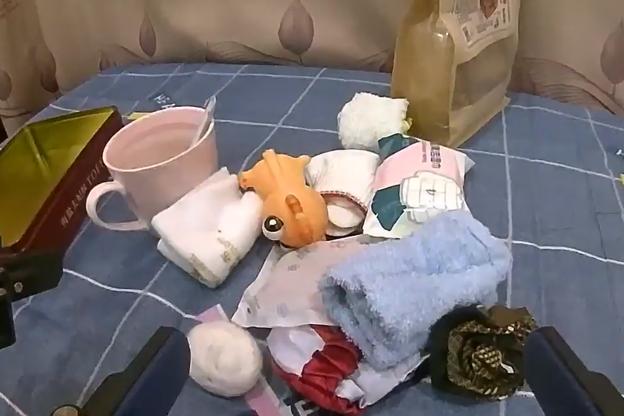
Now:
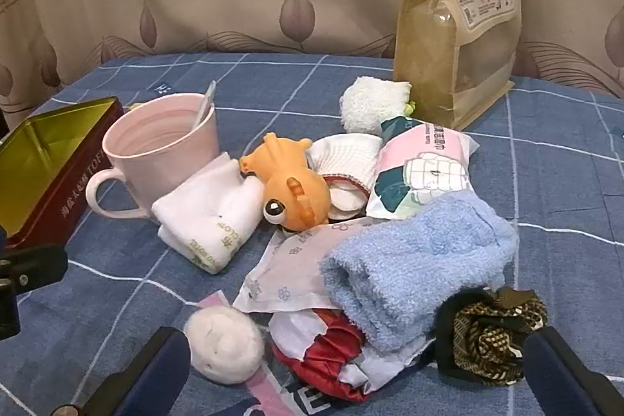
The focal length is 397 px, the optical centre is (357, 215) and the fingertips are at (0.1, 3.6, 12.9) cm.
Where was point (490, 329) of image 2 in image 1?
[483, 347]
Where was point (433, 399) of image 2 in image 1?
[427, 414]
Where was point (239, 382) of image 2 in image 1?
[238, 395]
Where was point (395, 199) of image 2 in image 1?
[392, 217]
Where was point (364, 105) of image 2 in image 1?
[362, 121]
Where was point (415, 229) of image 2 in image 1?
[411, 249]
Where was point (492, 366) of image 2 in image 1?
[485, 382]
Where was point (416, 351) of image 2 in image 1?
[411, 367]
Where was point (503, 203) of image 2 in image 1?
[498, 222]
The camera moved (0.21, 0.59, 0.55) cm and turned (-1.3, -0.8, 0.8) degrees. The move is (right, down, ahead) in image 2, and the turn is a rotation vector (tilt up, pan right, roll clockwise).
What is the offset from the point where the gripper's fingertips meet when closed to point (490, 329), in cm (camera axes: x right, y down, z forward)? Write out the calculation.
Match in image 1: (483, 347)
Lens distortion: too large to triangulate
Depth ≈ 19.6 cm
Right of the camera ≈ 7.1 cm
Down from the camera ≈ 6.1 cm
Offset = (right, down, depth) − fingertips = (7.1, 6.1, 19.6) − (0.1, 3.6, 12.9) = (7.0, 2.5, 6.7) cm
Between the fingers? no
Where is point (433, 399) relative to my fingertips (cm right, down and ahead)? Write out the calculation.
Match in image 1: (427, 414)
Lens distortion: too large to triangulate
Depth ≈ 19.5 cm
Right of the camera ≈ 4.1 cm
Down from the camera ≈ 10.0 cm
Offset = (right, down, depth) − fingertips = (4.1, 10.0, 19.5) − (0.1, 3.6, 12.9) = (4.0, 6.4, 6.6) cm
Between the fingers? no
